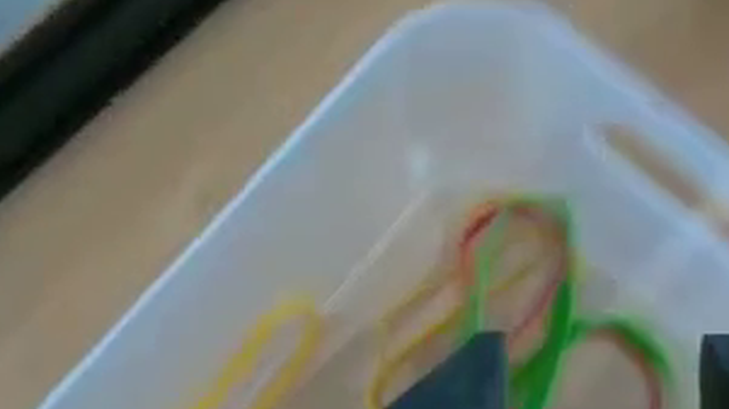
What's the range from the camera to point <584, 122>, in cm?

23.1

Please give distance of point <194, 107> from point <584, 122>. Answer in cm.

11.5

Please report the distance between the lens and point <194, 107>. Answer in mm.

244

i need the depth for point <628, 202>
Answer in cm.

22.3

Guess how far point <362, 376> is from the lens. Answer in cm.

21.8

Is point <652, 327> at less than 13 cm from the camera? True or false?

False

